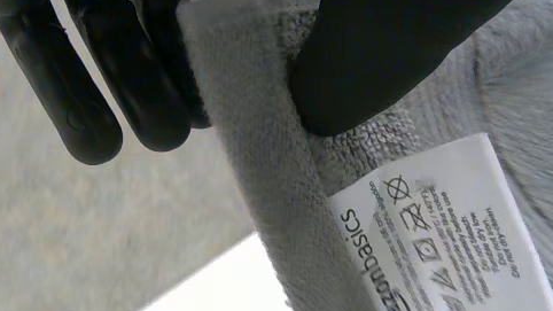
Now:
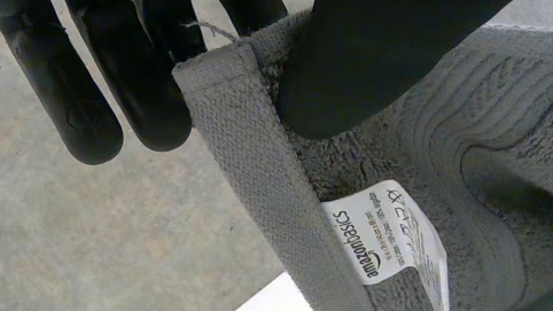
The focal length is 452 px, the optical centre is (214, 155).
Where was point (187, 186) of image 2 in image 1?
[89, 200]
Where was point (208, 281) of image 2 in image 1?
[100, 293]
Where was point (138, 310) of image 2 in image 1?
out of view
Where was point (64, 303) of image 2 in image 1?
out of view
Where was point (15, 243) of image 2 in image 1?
out of view
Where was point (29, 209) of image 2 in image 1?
out of view
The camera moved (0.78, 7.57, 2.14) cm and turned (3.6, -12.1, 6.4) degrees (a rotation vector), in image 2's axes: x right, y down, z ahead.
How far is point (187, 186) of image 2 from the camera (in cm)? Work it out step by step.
In image 1: (89, 200)
Lens distortion: small
Corrected for the turn = (89, 200) rotated by (-3.6, 12.1, -6.4) degrees = (194, 235)
Shift in y = 235 − 186 = 49 px
Pixels from centre = 235 − 155 = 80 px
Depth = (focal length × move down − pixels from centre × move ahead) ÷ shift = (452 × 7.57 − 80 × 2.14) ÷ 49 = (3421.64 − 171.2) ÷ 49 = 3250.44 ÷ 49 = 66.3 cm
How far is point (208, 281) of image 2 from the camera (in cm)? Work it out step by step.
In image 1: (100, 293)
Lens distortion: small
Corrected for the turn = (100, 293) rotated by (-3.6, 12.1, -6.4) degrees = (214, 327)
Shift in y = 327 − 281 = 46 px
Pixels from centre = 327 − 155 = 172 px
Depth = (focal length × move down − pixels from centre × move ahead) ÷ shift = (452 × 7.57 − 172 × 2.14) ÷ 46 = (3421.64 − 368.08) ÷ 46 = 3053.56 ÷ 46 = 66.4 cm
